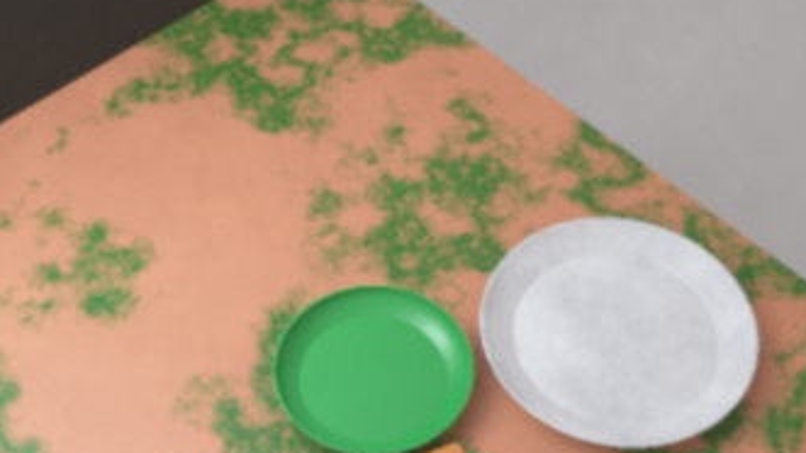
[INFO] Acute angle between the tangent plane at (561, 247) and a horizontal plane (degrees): 30
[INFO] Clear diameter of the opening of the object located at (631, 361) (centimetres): 21.8
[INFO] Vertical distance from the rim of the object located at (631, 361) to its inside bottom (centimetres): 1.6
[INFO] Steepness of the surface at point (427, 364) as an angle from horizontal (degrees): 0
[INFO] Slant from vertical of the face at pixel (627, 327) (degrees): 90
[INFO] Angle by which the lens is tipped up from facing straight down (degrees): 39
